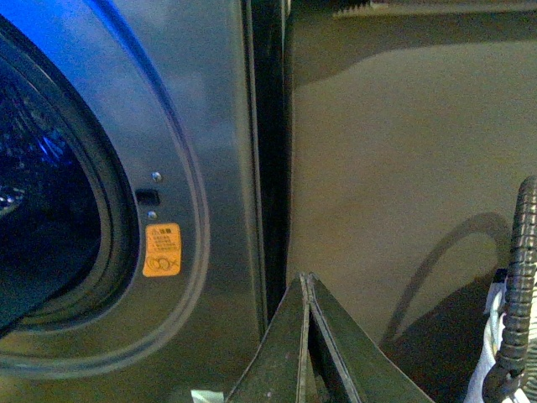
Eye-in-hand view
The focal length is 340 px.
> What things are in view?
A washing machine, an orange label, a hose, a beige panel and a dark pointed gripper.
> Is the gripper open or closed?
The gripper looks closed, with its tips together.
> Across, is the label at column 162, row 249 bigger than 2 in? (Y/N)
N.
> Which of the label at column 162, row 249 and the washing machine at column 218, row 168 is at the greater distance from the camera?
label
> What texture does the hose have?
The hose has a ridged, corrugated texture.
